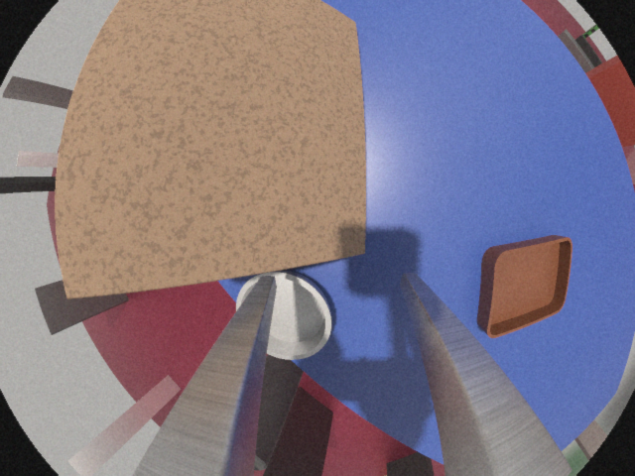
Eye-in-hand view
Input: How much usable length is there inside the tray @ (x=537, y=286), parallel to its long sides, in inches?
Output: 3.7 in
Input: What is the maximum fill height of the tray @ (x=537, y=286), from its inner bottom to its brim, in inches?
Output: 0.6 in
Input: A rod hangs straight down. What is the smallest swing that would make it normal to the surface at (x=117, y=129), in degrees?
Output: 49 degrees
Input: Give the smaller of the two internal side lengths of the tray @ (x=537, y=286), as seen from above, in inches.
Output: 2.4 in
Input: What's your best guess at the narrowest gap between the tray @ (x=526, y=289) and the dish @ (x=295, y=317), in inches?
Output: 4.4 in
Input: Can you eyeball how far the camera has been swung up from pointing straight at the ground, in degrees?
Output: 12 degrees
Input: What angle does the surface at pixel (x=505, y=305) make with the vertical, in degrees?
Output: 90 degrees
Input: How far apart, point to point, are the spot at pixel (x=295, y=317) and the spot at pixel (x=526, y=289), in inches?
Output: 7.5 in
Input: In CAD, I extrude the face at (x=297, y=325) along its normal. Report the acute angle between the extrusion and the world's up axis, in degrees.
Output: 0 degrees
